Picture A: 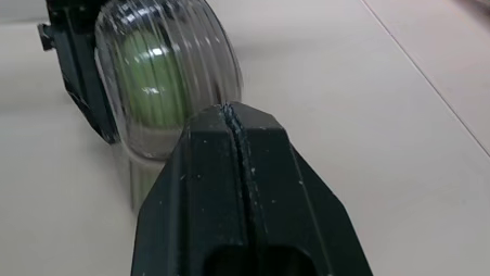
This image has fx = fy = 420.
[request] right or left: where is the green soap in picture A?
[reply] Left.
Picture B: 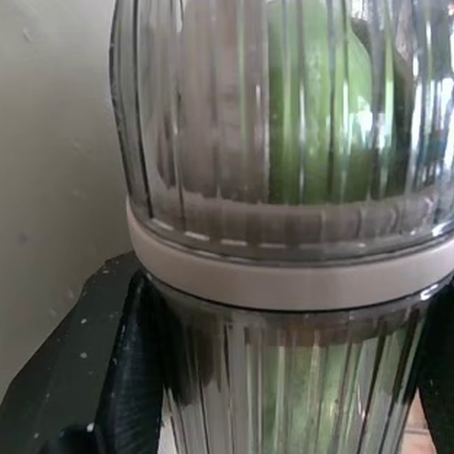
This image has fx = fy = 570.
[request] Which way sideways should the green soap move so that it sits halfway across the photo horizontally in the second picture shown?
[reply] Left.
